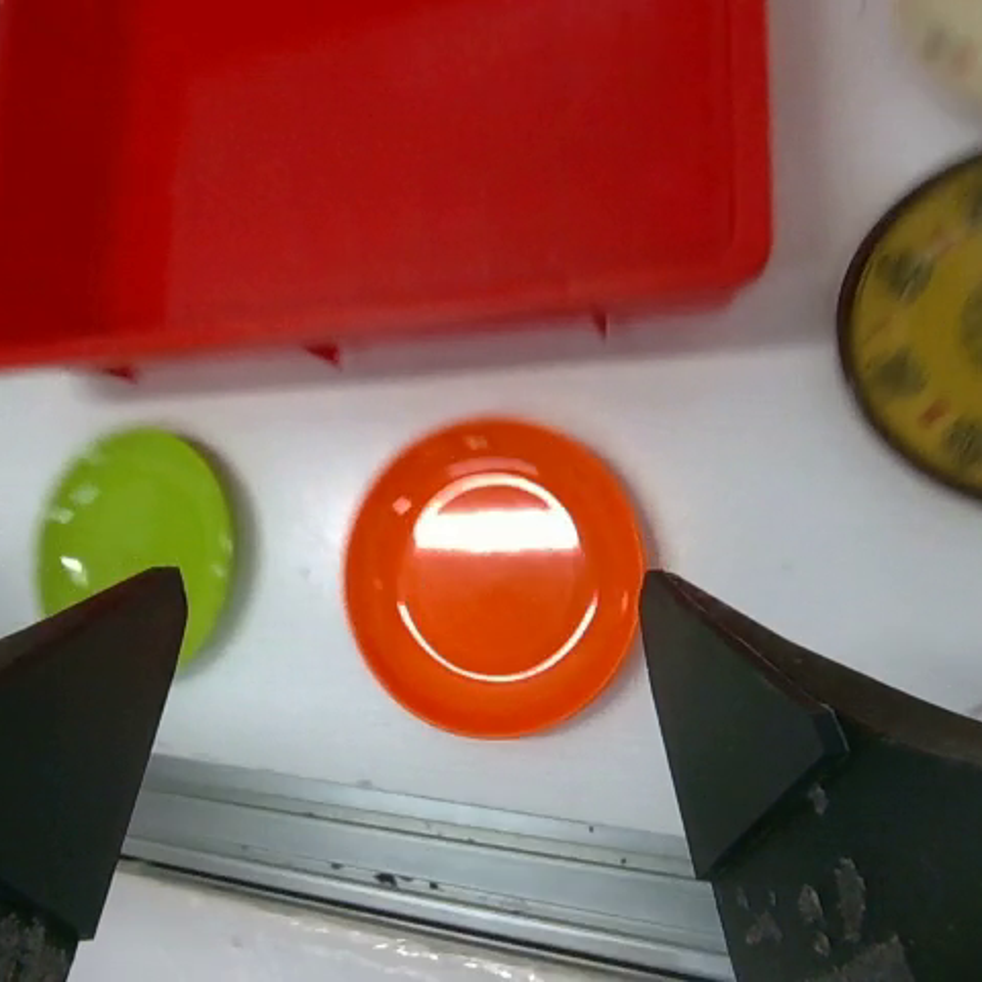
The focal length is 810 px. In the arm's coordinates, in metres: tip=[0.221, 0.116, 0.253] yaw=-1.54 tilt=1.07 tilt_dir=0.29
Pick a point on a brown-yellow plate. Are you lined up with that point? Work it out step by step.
Brown-yellow plate: at (960, 287)
Spot straight below the gripper: (653, 594)
Error right in the image ≈ 0.129 m
Error up in the image ≈ 0.124 m
Image right, in the arm's axes = (cos(yaw), sin(yaw)) = (cos(-1.54), sin(-1.54)) = (0.031, -1.000)
Image up, in the arm's axes = (-sin(yaw), cos(yaw)) = (1.000, 0.031)
Move = error right · image right + error up · image up = 0.129 · (0.031, -1.000) + 0.124 · (1.000, 0.031) = (0.128, -0.125) m
Target = tip + move = (0.221, 0.116) + (0.128, -0.125) = (0.349, -0.009) m
Length of the move = √(0.128² + (-0.125)²) = 0.179 m
Lined up (within 0.02 m)? 0.179 ≥ 0.02, so no
